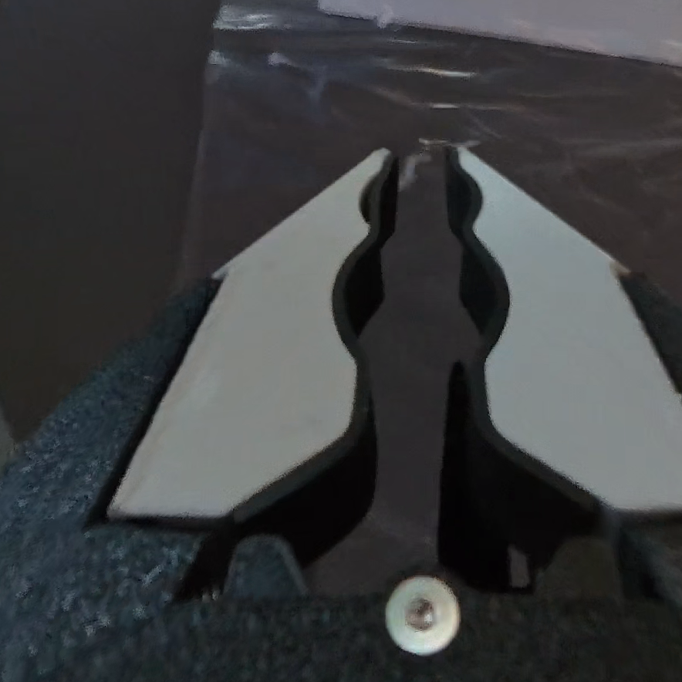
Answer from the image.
> distance camera point <680, 235>
about 16.1 cm
> Which of point <366, 62> and point <158, 255> is at the greater distance from the camera?
point <158, 255>
> Identify whichever of point <593, 151> and point <639, 311> lies farther from the camera.
point <593, 151>
